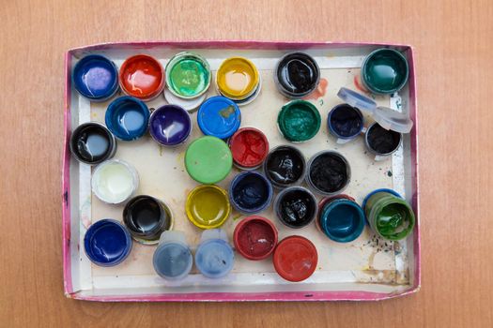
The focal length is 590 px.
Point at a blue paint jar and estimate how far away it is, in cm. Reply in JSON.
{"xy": [214, 254], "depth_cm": 45.8}
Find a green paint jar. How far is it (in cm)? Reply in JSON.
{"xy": [389, 215], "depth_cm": 47.3}
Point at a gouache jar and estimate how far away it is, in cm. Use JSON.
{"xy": [146, 218], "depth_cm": 47.7}
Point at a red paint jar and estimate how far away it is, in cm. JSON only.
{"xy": [295, 259], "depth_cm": 46.1}
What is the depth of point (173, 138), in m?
0.475
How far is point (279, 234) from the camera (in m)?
0.477
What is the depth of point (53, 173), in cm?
48.2
